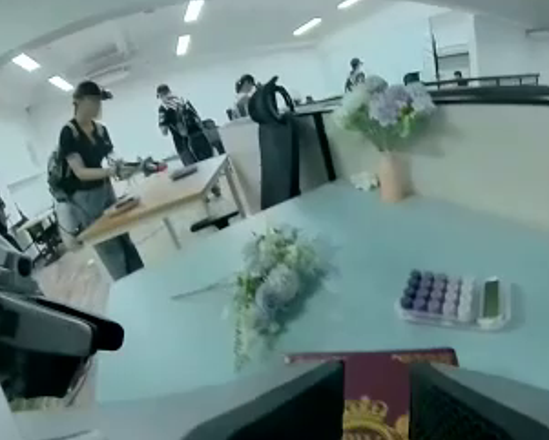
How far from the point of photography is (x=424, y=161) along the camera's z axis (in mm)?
582

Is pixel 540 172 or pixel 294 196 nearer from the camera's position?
pixel 540 172

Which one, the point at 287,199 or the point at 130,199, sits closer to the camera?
the point at 287,199

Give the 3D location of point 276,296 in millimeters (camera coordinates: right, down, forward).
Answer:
(0, 117, 423)

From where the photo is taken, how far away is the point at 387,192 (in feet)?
2.19

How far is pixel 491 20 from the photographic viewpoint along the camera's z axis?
3.16 meters

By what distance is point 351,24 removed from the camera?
193.80 inches

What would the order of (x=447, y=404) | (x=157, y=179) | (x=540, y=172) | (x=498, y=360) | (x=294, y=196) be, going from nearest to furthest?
(x=447, y=404) → (x=498, y=360) → (x=540, y=172) → (x=294, y=196) → (x=157, y=179)

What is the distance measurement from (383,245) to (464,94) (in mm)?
357

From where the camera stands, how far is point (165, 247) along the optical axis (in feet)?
9.66

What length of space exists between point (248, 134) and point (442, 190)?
1377 millimetres

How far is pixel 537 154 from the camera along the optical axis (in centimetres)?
31.8

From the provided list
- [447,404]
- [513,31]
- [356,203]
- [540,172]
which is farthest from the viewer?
[513,31]

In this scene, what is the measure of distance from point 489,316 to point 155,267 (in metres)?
0.78

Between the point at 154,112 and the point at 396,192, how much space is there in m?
5.56

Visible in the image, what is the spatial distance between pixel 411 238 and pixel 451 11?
5.37 m

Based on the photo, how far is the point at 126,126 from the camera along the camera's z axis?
16.701ft

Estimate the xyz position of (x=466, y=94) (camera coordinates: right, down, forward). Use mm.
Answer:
(362, -263, 426)

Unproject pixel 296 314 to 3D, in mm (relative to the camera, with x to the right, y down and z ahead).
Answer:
(29, 148, 422)

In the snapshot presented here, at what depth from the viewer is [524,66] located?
348.3cm

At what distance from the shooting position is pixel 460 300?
28.6cm

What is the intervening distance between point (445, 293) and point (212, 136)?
4.42 m

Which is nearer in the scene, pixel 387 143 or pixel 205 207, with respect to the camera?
pixel 387 143
